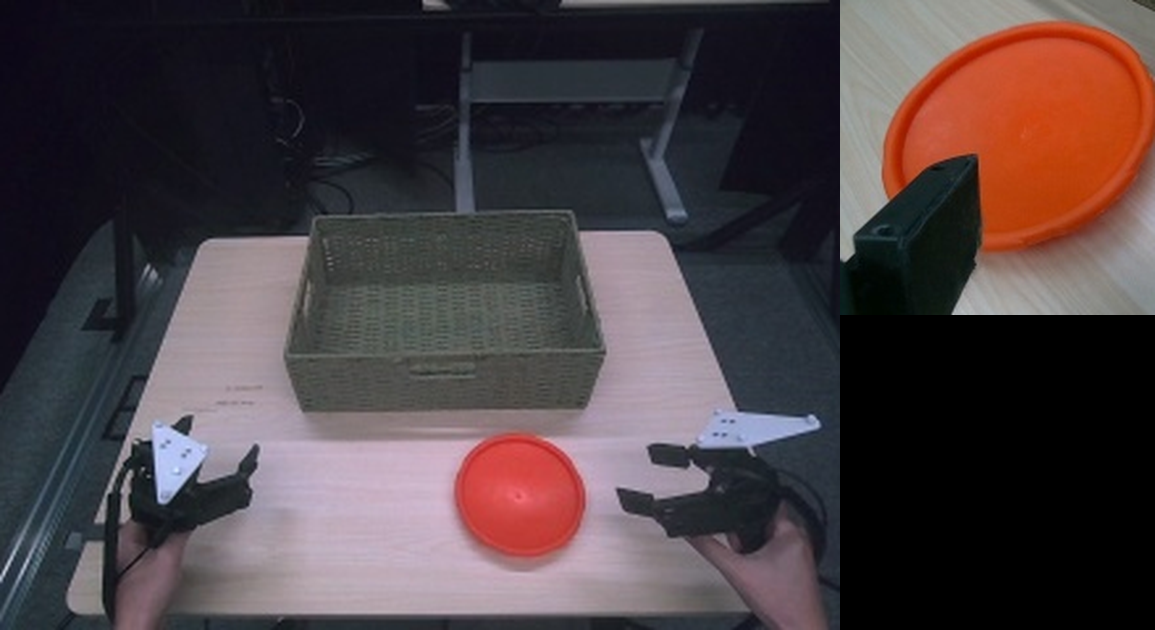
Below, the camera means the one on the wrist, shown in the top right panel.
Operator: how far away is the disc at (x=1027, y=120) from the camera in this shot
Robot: Approx. 23.5 cm
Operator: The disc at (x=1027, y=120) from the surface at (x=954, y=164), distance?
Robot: Approx. 14.3 cm
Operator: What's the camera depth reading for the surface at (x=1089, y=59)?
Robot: Approx. 23.3 cm
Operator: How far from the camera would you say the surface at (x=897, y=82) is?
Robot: Approx. 30.8 cm
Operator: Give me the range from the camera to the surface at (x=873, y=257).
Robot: Approx. 7.0 cm
